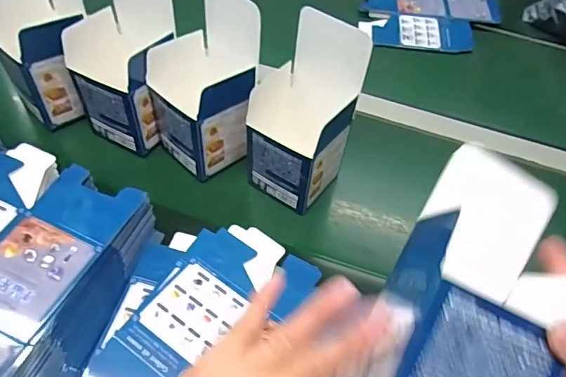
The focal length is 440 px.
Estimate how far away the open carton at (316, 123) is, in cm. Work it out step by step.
Opposite edges: (328, 14), (276, 199)
Real size: about 20.6 cm
Size in the image = sqrt((328 - 276)^2 + (199 - 14)^2) = 192 px
Distance from the camera = focal length * real size / size in the image = 440 * 20.6 / 192 = 47.2 cm
